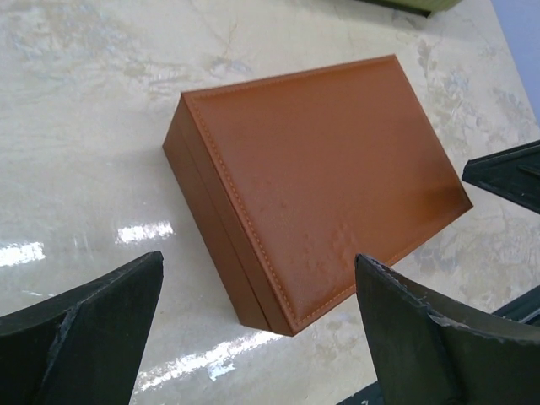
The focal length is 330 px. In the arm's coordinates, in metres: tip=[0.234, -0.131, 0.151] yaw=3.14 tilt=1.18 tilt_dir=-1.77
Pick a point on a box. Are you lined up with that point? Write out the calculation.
Box: pixel (306, 170)
Where the gripper would land if it went straight down: (189, 279)
Offset right in the image ≈ 0.061 m
Offset up in the image ≈ 0.074 m
Image right, in the arm's axes = (cos(yaw), sin(yaw)) = (cos(3.14), sin(3.14)) = (-1.000, 0.002)
Image up, in the arm's axes = (-sin(yaw), cos(yaw)) = (-0.002, -1.000)
Move = offset right · image right + offset up · image up = 0.061 · (-1.000, 0.002) + 0.074 · (-0.002, -1.000) = (-0.061, -0.074) m
Goal = tip + move = (0.234, -0.131) + (-0.061, -0.074) = (0.173, -0.205) m
Length of the move = √((-0.061)² + (-0.074)²) = 0.096 m
Lined up (within 0.02 m)? 0.096 ≥ 0.02, so no
